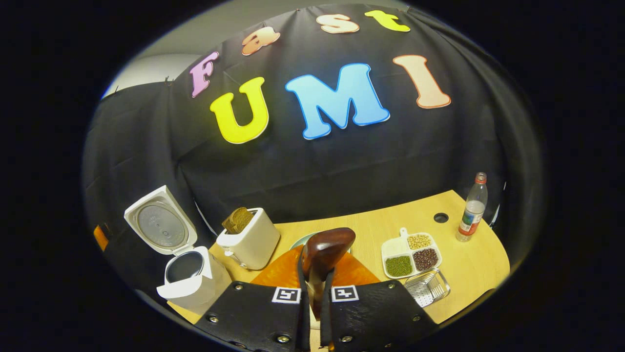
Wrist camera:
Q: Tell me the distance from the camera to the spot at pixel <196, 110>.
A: 0.585 m.
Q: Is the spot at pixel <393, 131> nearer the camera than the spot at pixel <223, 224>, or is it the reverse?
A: The spot at pixel <223, 224>.
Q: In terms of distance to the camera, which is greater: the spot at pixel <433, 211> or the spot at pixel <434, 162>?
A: The spot at pixel <434, 162>.
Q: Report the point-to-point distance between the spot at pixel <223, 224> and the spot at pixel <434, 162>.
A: 0.792 m.
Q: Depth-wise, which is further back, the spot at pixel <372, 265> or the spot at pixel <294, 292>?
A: The spot at pixel <372, 265>.
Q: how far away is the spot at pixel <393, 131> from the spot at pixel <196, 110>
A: 0.947 m.
